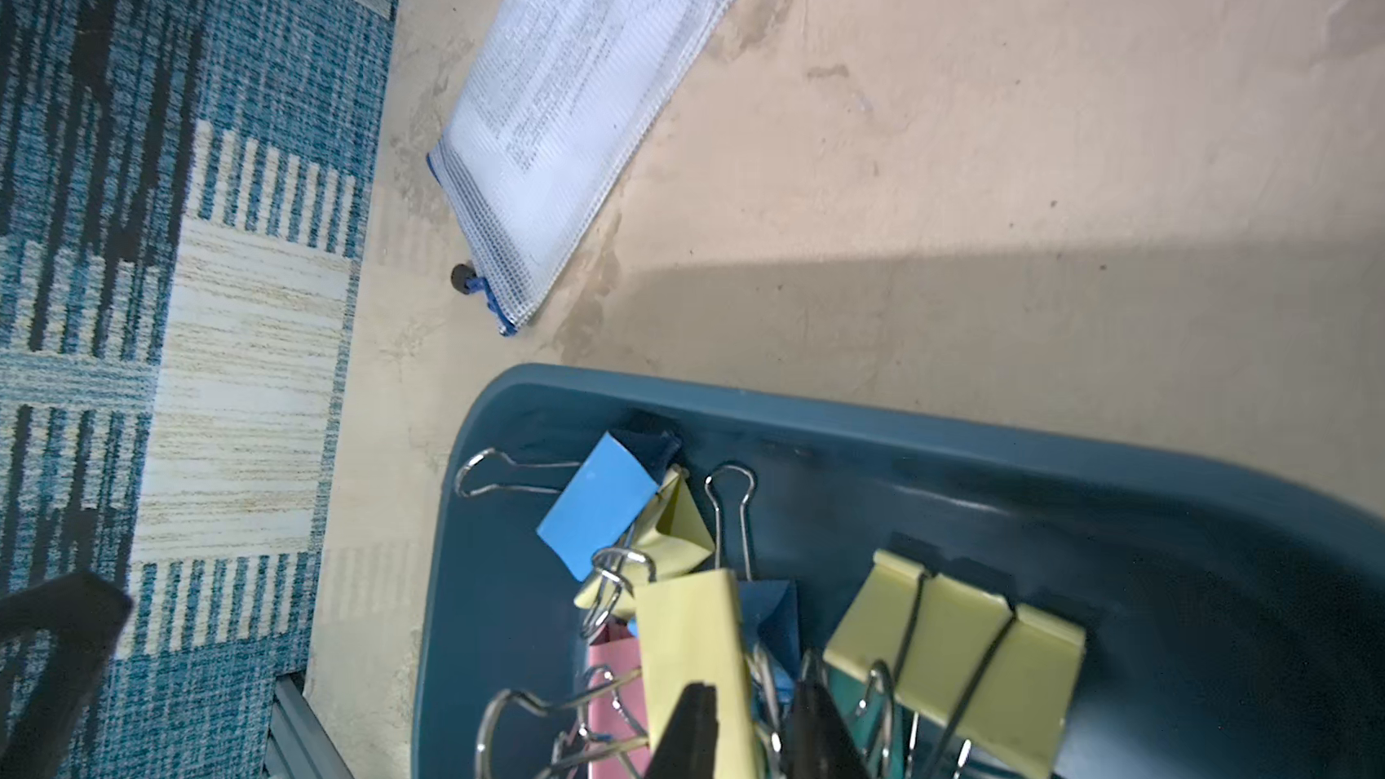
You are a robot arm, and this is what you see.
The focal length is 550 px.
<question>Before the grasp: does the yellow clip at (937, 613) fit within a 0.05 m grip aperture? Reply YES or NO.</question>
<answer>YES</answer>
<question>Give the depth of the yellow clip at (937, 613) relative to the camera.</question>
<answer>13.7 cm</answer>
